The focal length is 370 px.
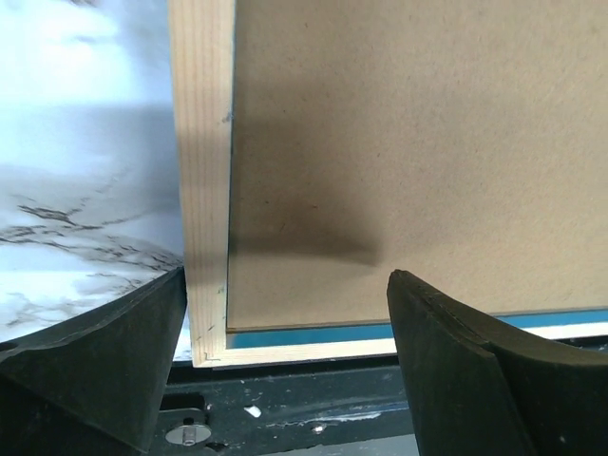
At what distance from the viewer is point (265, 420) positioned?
10.52 inches

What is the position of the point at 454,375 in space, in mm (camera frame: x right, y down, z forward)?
(35, 34, 87)

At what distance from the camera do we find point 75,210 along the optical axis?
127 mm

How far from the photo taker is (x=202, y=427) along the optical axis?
25.4 centimetres

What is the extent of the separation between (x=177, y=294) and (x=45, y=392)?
0.070 m

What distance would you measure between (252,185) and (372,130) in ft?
0.149

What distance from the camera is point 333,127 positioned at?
4.81 inches

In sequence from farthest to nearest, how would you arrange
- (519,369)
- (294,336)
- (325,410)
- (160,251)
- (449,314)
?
1. (325,410)
2. (294,336)
3. (160,251)
4. (449,314)
5. (519,369)

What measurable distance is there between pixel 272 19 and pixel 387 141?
0.054m

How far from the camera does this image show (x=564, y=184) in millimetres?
155

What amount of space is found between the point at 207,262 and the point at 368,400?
0.649 ft

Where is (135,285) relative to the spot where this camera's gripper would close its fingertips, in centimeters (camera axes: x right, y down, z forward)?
(-6.6, 0.4, 0.7)

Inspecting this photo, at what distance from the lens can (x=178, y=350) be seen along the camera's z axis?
19.3cm

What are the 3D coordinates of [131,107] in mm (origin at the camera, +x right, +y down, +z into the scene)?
(-51, -37, 108)

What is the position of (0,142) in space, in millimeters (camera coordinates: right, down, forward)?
(-90, -26, 108)

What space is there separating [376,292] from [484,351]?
0.346ft

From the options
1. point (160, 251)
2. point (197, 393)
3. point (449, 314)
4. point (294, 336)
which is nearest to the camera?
point (449, 314)

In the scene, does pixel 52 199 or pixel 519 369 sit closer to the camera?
pixel 519 369

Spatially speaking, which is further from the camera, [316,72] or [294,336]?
[294,336]

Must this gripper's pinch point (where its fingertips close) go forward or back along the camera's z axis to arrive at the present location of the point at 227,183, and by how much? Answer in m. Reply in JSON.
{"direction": "back", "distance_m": 0.027}

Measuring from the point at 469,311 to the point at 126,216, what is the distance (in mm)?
116

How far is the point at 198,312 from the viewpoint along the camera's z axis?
157mm

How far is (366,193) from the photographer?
14.1cm

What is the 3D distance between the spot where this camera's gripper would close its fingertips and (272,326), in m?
0.043

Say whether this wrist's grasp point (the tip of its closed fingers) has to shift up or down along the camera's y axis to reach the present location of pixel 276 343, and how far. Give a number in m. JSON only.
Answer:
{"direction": "down", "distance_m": 0.036}

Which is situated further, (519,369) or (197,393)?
(197,393)

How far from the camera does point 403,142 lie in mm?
130
